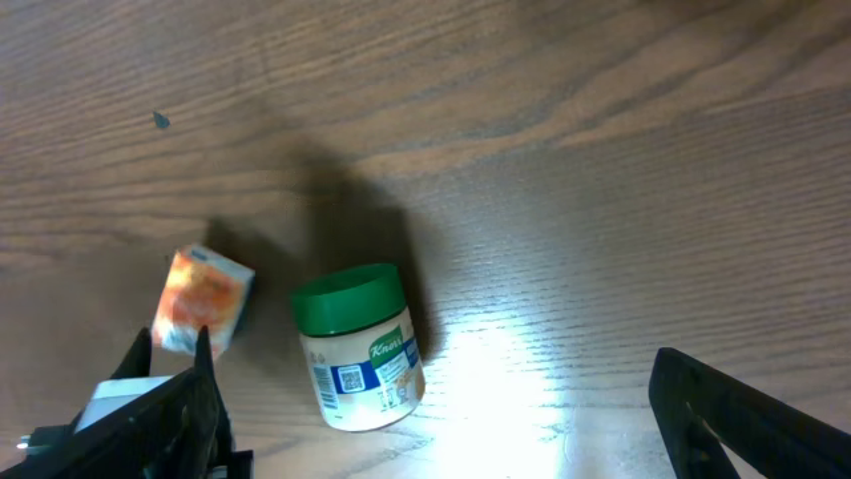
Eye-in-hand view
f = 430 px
Q1. Closer to the TCP: the jar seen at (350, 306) or the orange packet?
A1. jar

